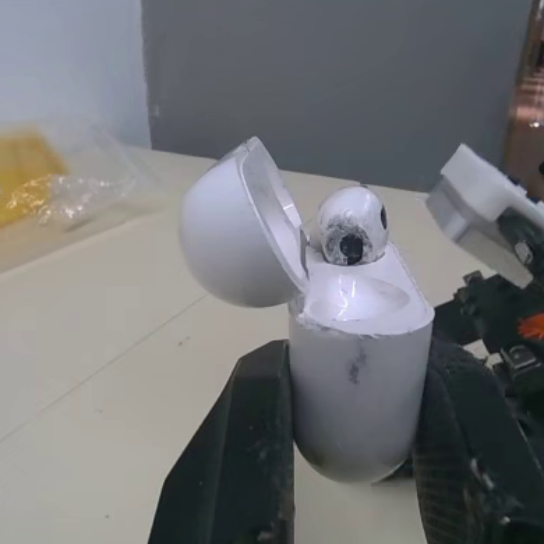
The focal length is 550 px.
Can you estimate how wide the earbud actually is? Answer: about 0.01 m
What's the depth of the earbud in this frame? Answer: about 0.08 m
